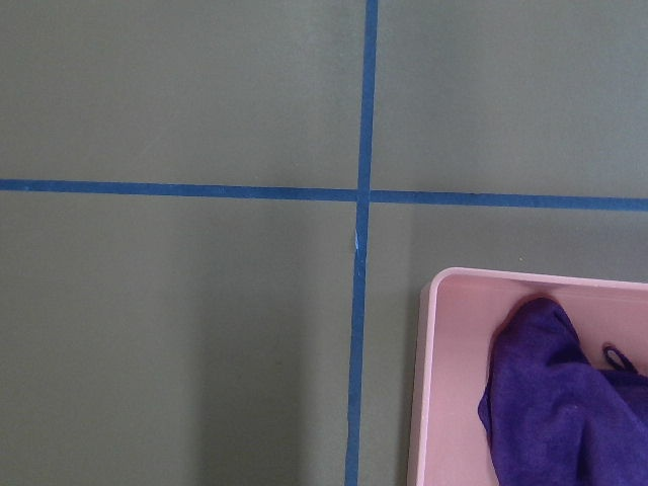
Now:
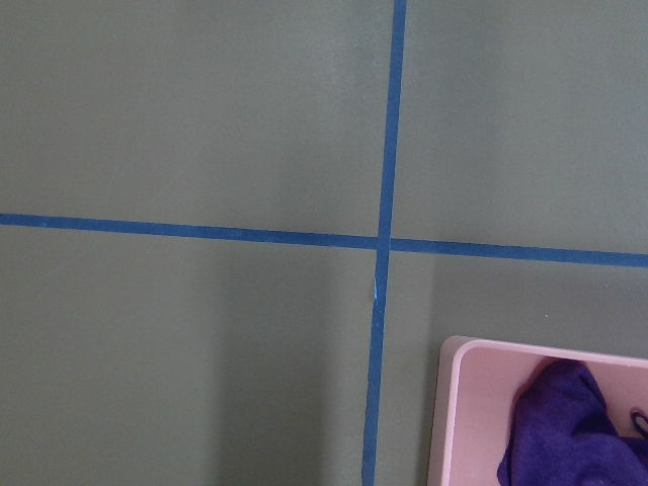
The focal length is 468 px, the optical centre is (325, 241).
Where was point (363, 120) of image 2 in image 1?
[341, 77]
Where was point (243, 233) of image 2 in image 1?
[226, 190]
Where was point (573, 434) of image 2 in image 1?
[548, 365]
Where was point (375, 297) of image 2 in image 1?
[356, 247]
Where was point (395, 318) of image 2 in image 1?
[376, 267]
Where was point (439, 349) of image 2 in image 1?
[419, 294]
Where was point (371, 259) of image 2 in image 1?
[351, 211]
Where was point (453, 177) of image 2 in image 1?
[428, 129]
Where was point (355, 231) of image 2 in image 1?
[336, 184]
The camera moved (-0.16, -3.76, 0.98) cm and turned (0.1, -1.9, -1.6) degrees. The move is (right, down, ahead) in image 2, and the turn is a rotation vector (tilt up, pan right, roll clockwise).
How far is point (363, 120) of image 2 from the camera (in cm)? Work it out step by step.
In image 1: (341, 77)
Lens distortion: small
With the camera's turn undone = (341, 77) rotated by (-0.1, 1.9, 1.6) degrees = (361, 78)
Disparity in y = 78 − 120 = -42 px
Pixels from centre = 78 − 241 = -163 px
Depth = (focal length × move down − pixels from centre × move ahead) / disparity = (468 × (-3.76) − (-163) × 0.98) / (-42) = (-1759.68 − (-159.74)) / (-42) = -1599.94 / (-42) = 38.1 cm
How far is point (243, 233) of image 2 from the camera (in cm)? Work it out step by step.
In image 1: (226, 190)
Lens distortion: small
With the camera's turn undone = (226, 190) rotated by (-0.1, 1.9, 1.6) degrees = (244, 189)
Disparity in y = 189 − 233 = -44 px
Pixels from centre = 189 − 241 = -52 px
Depth = (focal length × move down − pixels from centre × move ahead) / disparity = (468 × (-3.76) − (-52) × 0.98) / (-44) = (-1759.68 − (-50.96)) / (-44) = -1708.72 / (-44) = 38.8 cm
